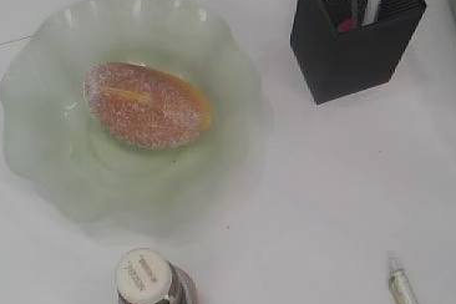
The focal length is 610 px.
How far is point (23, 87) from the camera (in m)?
0.526
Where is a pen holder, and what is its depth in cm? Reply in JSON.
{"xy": [343, 62], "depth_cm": 49.8}
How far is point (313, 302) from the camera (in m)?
0.501
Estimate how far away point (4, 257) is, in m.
0.528
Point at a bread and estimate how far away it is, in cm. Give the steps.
Location: (146, 106)
Opposite edges: (83, 88), (208, 127)
Apparent size = sqrt((208 - 83)^2 + (127 - 88)^2) = 131 px
Actual size ≈ 11.3 cm
Distance = focal length * actual size / apparent size = 610 * 11.3 / 131 = 52.6 cm
